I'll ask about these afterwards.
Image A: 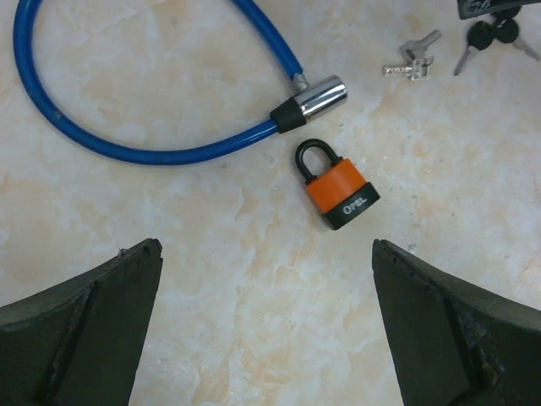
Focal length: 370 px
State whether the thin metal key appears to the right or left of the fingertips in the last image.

Right.

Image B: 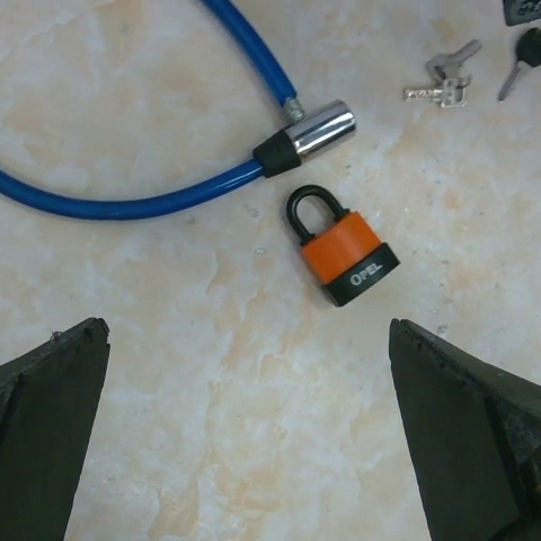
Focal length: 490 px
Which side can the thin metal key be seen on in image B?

Right.

